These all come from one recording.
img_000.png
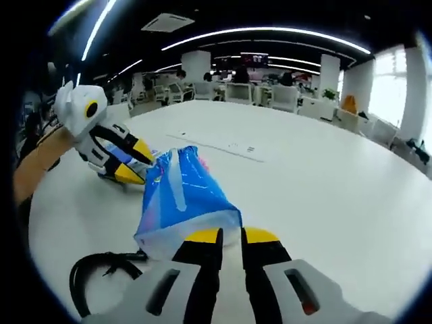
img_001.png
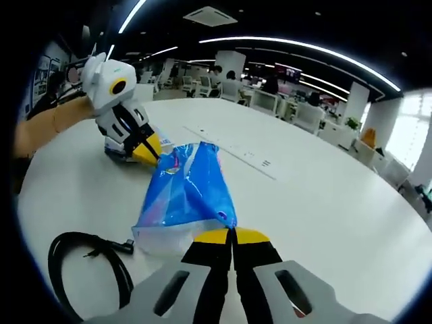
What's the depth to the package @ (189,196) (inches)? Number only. 4.9
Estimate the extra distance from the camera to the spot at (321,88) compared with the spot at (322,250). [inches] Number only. 138.9
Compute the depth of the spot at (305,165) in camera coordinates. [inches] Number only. 13.5
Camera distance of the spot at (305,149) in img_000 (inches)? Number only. 13.4
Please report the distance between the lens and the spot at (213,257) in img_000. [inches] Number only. 2.5
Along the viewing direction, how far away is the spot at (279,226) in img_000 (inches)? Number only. 6.3
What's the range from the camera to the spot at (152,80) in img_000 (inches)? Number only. 156.1
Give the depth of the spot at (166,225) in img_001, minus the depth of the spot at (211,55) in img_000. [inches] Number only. -147.4
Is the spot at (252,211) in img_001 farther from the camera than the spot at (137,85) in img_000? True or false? False
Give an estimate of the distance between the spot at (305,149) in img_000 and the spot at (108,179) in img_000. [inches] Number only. 18.6
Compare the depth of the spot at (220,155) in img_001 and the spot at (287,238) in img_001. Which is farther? spot at (220,155) in img_001
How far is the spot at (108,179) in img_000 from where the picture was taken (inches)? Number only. 8.4
